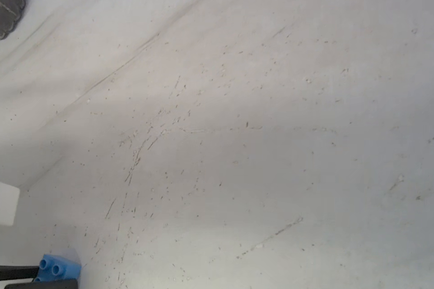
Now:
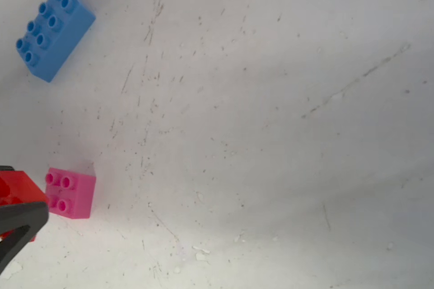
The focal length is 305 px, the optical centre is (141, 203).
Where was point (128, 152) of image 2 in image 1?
[108, 266]
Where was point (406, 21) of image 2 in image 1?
[299, 202]
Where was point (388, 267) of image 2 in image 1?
out of view
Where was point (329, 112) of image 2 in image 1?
[254, 257]
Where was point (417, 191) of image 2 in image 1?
out of view
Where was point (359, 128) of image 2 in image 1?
[274, 271]
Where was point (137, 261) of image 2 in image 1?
out of view
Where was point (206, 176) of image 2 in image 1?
out of view
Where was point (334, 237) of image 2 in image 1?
out of view
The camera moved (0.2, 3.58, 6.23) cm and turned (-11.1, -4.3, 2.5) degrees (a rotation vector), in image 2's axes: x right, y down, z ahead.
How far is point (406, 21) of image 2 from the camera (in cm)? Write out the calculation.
In image 1: (299, 202)
Lens distortion: small, but non-square pixels can throw off triangulation
Estimated depth ≈ 15.3 cm
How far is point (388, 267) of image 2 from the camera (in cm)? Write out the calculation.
In image 1: out of view, so can't triangulate
Estimated depth ≈ 15.3 cm
